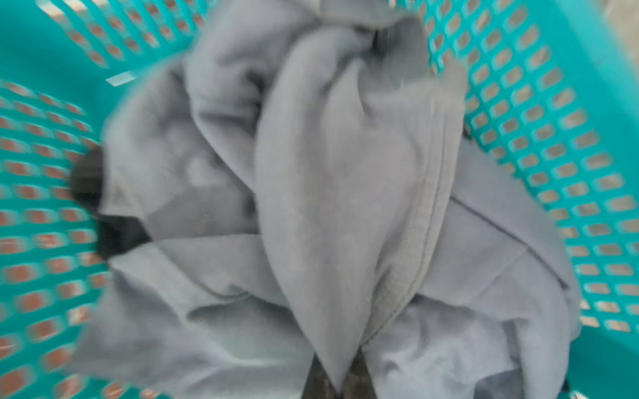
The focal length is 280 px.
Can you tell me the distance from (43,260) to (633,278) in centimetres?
26.2

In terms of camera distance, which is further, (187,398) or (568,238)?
(568,238)

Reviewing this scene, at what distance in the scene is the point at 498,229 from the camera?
0.384 feet

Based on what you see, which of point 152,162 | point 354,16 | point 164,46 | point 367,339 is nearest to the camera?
point 367,339

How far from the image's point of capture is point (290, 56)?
0.404 ft

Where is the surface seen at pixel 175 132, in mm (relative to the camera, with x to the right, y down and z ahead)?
(-64, -28, 126)

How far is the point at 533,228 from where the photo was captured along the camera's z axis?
0.120 meters

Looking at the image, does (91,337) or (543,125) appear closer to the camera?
(91,337)

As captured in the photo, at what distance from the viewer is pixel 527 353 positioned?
0.376 ft

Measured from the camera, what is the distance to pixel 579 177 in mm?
128

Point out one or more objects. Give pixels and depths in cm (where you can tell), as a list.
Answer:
- grey-blue t-shirt (335, 198)
- black t-shirt (93, 186): 12.7 cm

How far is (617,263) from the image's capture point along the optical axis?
13.0 cm

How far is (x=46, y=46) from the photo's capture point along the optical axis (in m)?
0.153

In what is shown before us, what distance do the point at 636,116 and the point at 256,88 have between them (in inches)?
6.33

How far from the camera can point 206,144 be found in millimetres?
127

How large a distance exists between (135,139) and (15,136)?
56mm

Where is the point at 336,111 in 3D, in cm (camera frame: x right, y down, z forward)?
(0.8, -3.5, 11.5)
